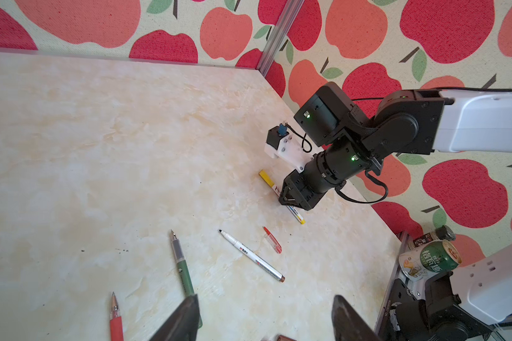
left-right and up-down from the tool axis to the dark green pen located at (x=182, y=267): Left: 0.108 m; down: 0.132 m
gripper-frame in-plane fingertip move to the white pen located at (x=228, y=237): Left: 0.056 m; down: 0.139 m
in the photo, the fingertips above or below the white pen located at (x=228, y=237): Below
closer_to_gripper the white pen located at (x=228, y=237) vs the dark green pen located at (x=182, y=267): The dark green pen
